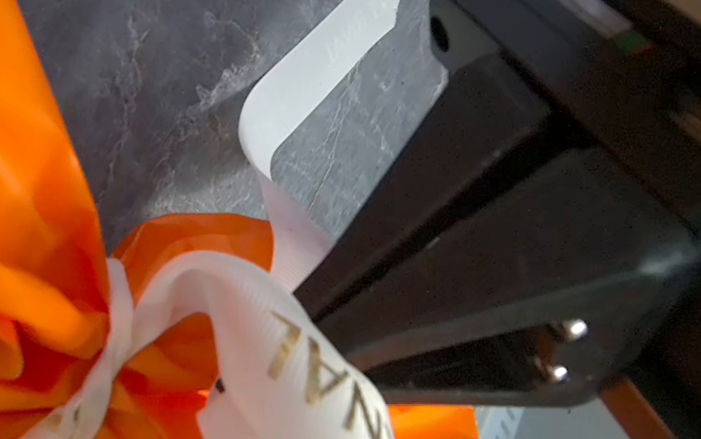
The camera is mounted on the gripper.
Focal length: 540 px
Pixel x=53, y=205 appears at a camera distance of 9.5 cm.
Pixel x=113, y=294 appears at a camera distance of 10.5 cm.
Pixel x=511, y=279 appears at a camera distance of 9.0 cm.
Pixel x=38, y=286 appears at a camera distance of 7.5 cm.
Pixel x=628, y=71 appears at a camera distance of 10.0 cm.
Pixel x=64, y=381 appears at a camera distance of 9.4 cm.
